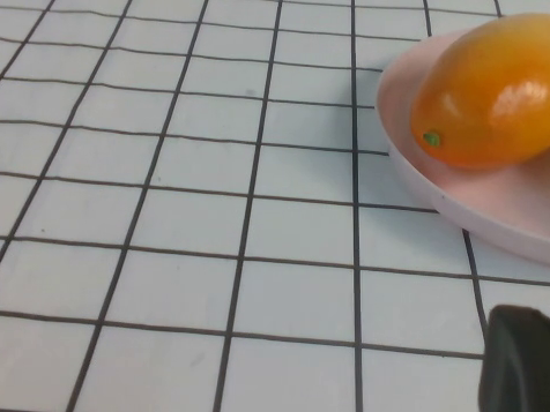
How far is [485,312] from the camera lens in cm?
27.2

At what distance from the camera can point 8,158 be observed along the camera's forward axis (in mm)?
336

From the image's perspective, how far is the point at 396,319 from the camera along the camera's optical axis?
0.269 m

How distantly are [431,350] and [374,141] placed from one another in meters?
0.128

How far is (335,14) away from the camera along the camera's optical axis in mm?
452

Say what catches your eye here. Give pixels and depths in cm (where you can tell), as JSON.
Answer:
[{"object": "pink plate", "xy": [513, 218]}, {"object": "orange mango", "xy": [507, 91], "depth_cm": 29.4}]

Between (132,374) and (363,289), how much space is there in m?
0.096

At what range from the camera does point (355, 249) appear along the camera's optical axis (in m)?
0.296

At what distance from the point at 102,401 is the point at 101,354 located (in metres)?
0.019

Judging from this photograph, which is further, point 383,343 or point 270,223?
point 270,223

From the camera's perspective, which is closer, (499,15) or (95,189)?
(95,189)

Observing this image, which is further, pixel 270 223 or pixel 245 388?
pixel 270 223

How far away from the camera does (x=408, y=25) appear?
0.442m

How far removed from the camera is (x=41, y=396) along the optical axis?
0.794 ft

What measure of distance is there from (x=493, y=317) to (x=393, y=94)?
267mm

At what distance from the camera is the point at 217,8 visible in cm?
45.4

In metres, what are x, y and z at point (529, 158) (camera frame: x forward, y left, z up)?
(0.341, -0.124, 0.023)

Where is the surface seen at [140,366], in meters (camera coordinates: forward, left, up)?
(0.251, 0.048, -0.058)
